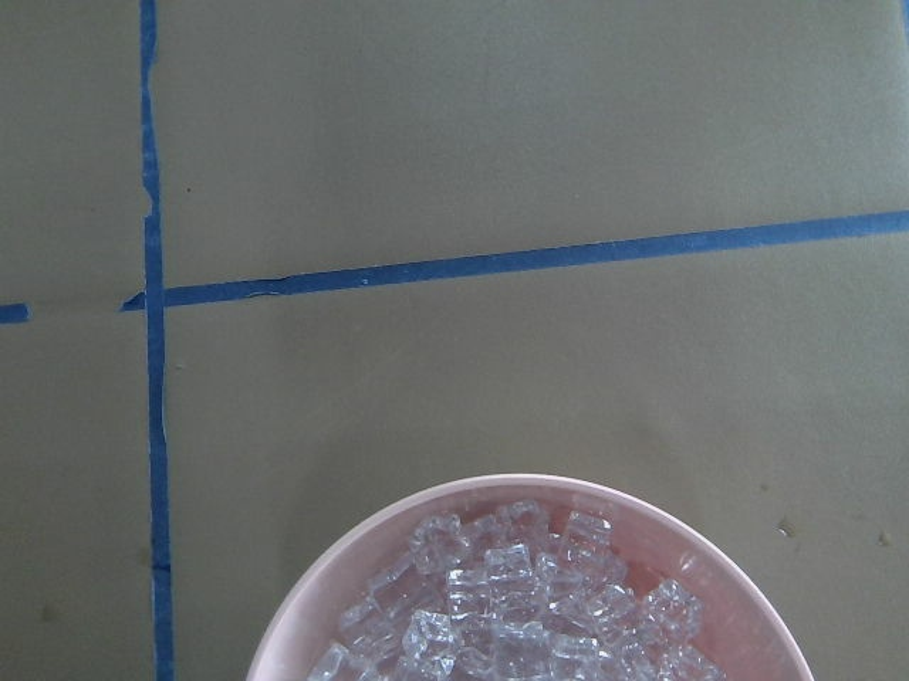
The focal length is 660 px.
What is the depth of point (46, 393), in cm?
35.2
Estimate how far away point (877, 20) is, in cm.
33.5
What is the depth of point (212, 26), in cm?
36.5
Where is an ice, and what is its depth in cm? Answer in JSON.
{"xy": [441, 546], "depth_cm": 28.0}
